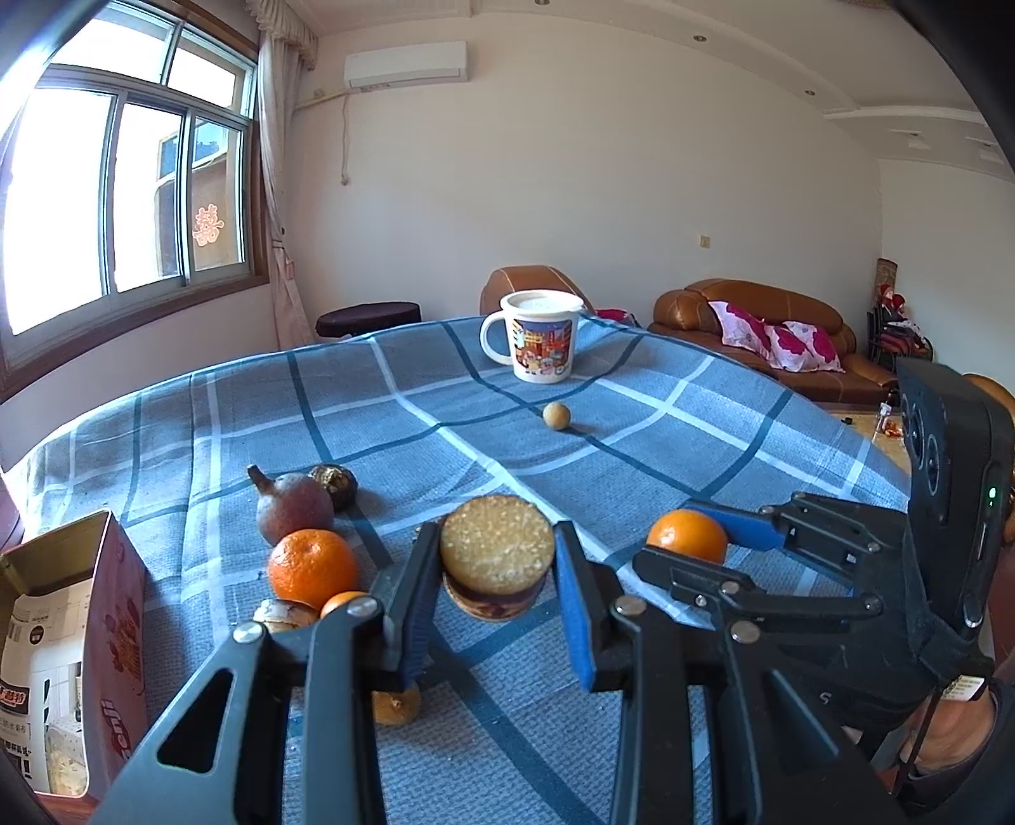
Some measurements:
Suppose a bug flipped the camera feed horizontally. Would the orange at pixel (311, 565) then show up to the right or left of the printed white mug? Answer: right
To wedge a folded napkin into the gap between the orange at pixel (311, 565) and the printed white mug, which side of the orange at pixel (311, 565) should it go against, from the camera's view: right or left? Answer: right
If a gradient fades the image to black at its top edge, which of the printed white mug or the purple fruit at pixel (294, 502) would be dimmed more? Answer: the printed white mug
